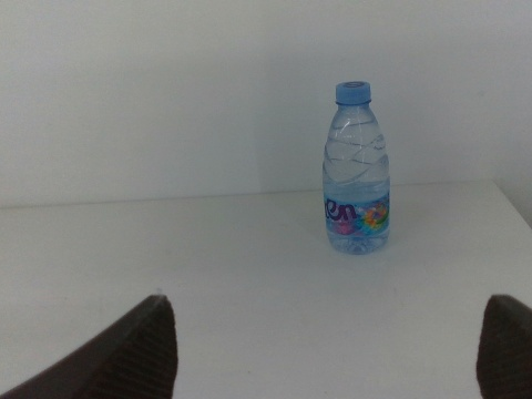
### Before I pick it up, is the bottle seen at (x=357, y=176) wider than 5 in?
No

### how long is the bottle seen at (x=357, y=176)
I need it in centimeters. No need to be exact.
17 cm end to end.

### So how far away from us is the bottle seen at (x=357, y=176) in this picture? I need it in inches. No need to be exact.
About 18 in.

